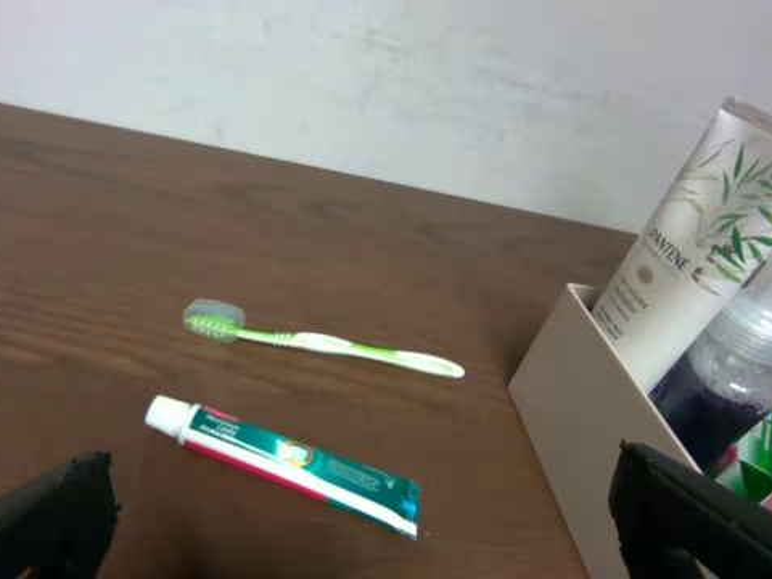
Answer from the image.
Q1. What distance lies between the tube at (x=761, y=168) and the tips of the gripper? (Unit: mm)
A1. 231 millimeters

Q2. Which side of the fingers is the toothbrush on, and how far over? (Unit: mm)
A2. 88 millimeters to the left

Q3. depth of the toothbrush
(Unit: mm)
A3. 332 millimeters

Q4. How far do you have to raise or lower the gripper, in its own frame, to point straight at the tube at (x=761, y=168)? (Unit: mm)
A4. 22 millimeters up

